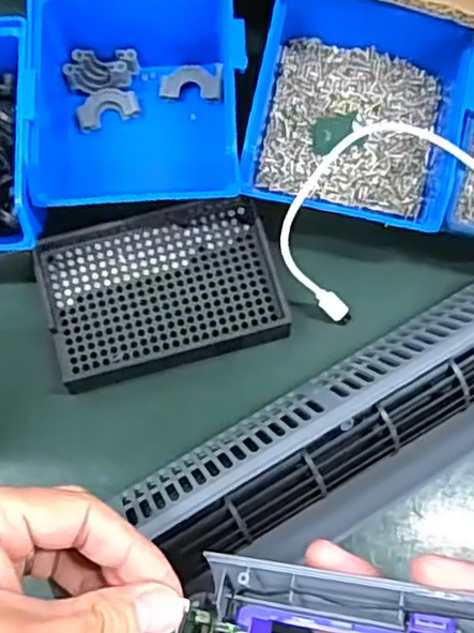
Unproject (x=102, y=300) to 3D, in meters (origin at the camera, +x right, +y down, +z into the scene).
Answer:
(-0.080, -0.008, 0.398)

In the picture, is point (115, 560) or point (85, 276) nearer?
point (115, 560)

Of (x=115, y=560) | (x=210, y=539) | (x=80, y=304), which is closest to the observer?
(x=115, y=560)

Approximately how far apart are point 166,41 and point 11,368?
231mm

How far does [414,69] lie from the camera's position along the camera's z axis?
17.15 inches

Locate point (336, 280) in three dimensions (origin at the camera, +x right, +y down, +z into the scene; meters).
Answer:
(0.061, -0.020, 0.420)

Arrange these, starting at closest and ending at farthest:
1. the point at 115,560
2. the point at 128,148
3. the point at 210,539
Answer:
the point at 115,560 → the point at 210,539 → the point at 128,148

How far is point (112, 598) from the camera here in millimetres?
227

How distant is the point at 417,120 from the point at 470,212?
6.4 centimetres

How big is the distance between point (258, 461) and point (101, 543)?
0.288ft

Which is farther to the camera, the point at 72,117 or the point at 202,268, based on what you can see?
the point at 72,117

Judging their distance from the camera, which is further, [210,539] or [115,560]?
[210,539]

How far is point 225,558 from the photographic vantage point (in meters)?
0.26

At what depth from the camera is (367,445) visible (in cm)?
33.0

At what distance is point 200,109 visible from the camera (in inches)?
17.79

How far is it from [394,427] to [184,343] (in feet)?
0.43

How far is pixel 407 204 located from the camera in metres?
0.41

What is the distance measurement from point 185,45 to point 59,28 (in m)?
0.08

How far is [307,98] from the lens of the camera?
1.420 feet

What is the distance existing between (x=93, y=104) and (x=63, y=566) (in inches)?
11.75

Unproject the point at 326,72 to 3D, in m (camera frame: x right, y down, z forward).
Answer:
(0.055, -0.147, 0.437)

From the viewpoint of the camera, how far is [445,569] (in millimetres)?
213

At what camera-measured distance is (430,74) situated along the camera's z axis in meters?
0.43
